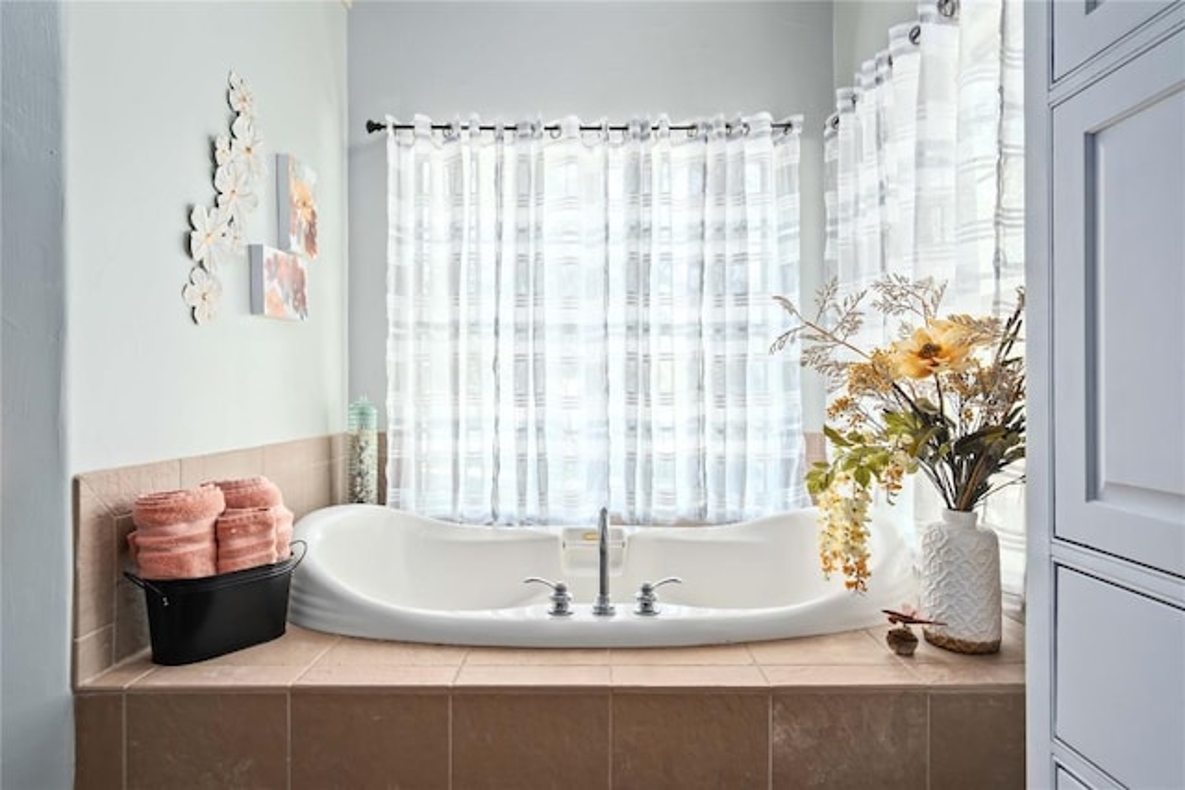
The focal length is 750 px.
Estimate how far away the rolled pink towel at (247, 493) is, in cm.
184.5
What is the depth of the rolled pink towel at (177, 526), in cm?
157.4
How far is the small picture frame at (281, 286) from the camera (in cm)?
228.7
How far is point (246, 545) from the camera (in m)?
1.70
